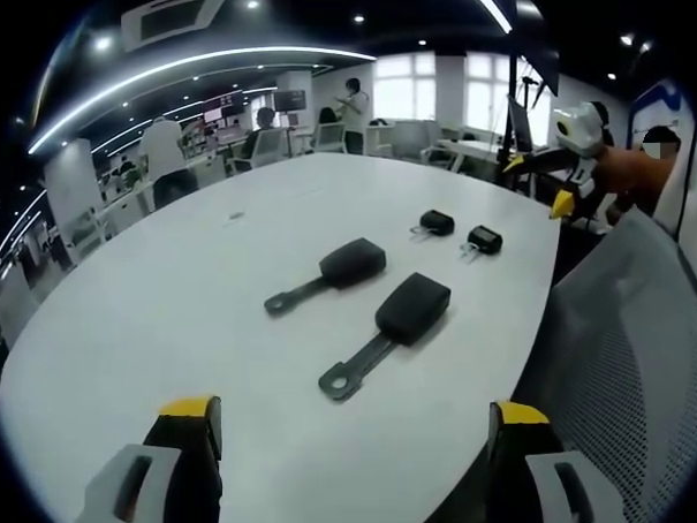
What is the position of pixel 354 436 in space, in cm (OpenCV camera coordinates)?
(0.4, 12.7, 14.5)

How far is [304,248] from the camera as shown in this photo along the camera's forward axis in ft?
1.183

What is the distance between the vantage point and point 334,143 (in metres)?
2.375

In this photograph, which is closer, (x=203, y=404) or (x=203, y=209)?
(x=203, y=404)

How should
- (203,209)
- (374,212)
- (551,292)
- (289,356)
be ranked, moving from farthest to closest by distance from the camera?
(203,209) > (374,212) > (551,292) > (289,356)

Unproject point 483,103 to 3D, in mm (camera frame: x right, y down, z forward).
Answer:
(2411, -2979, 3270)

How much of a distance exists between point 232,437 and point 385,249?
297 millimetres

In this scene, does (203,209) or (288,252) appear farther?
(203,209)

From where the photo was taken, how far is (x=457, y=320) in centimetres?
23.1

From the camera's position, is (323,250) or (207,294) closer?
(207,294)

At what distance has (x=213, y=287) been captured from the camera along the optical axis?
297 millimetres

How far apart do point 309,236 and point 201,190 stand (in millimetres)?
669

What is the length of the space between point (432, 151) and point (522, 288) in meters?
2.642

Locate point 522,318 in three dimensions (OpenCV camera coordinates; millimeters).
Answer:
(199, 60, 221)

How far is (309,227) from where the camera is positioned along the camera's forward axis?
1.367 ft

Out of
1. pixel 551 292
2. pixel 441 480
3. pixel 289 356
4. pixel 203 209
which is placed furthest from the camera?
pixel 203 209

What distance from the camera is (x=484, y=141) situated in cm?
361.2

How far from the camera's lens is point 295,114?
2.913 meters

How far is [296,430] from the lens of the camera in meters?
0.149

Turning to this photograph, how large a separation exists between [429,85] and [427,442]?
526.9cm

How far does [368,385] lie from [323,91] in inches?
250.64

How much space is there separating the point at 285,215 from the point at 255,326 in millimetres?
279

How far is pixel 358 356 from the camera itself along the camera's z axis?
20.4cm
